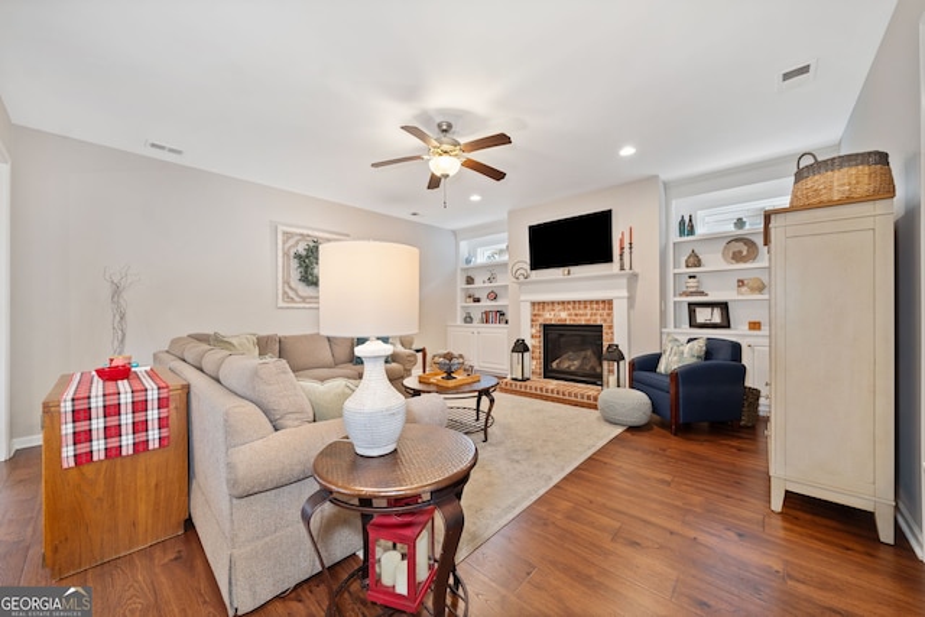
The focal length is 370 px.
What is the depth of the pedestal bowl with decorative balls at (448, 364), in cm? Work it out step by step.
Opposite edges: (432, 360), (464, 360)
Physical size ~ 29.4 cm
Size in the image = 464 - 432 = 32 px
Distance from the camera = focal length * physical size / size in the image = 370 * 29.4 / 32 = 339.9 cm
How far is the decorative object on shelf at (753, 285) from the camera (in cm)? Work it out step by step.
Opposite edges: (736, 285), (766, 285)
Physical size ~ 32.3 cm
Size in the image = 766 - 736 = 30 px
Distance from the camera = focal length * physical size / size in the image = 370 * 32.3 / 30 = 398.4 cm
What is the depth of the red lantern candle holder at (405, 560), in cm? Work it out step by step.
Opposite edges: (406, 512), (406, 613)
Physical size ~ 34.1 cm
Size in the image = 613 - 512 = 101 px
Distance from the camera = focal length * physical size / size in the image = 370 * 34.1 / 101 = 124.9 cm
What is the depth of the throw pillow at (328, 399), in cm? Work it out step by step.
Opposite edges: (298, 381), (359, 381)
Physical size ~ 28.4 cm
Size in the image = 359 - 298 = 61 px
Distance from the camera = focal length * physical size / size in the image = 370 * 28.4 / 61 = 172.3 cm
